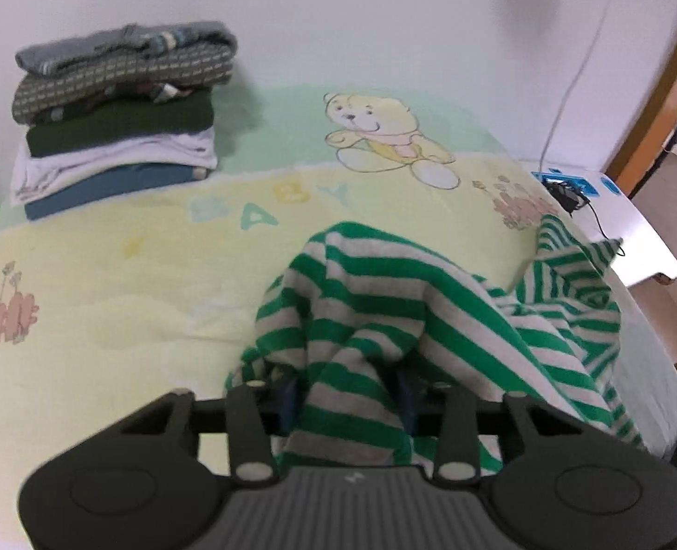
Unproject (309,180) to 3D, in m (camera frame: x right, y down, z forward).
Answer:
(-0.032, -0.099, 0.354)

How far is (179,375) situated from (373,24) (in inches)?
21.63

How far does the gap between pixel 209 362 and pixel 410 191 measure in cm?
27.1

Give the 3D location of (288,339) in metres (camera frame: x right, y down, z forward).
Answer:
(-0.023, 0.029, 0.153)

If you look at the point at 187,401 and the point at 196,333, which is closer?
the point at 187,401

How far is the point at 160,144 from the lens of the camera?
0.287m

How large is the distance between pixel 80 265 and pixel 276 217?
18.9 cm

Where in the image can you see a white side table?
(626,238)

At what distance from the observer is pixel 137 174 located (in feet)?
0.968

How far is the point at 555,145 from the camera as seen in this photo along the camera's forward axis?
80.7 cm

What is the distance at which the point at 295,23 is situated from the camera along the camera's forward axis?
41.3cm

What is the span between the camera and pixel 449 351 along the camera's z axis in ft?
0.467

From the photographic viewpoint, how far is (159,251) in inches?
10.57

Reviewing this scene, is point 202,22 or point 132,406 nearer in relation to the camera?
point 132,406

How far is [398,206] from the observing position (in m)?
0.349

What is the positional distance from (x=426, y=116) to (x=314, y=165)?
25.3 cm

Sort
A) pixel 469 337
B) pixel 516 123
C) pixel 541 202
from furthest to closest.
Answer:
1. pixel 516 123
2. pixel 541 202
3. pixel 469 337

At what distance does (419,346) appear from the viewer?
0.147 m
